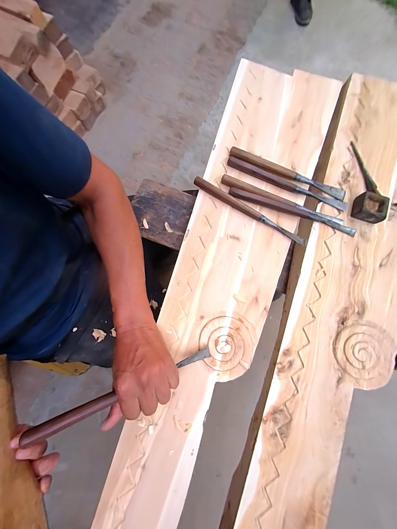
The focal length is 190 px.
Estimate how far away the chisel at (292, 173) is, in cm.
39.5
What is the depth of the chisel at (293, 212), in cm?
37.4
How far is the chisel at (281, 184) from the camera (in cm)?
38.2
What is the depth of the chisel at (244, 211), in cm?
37.6
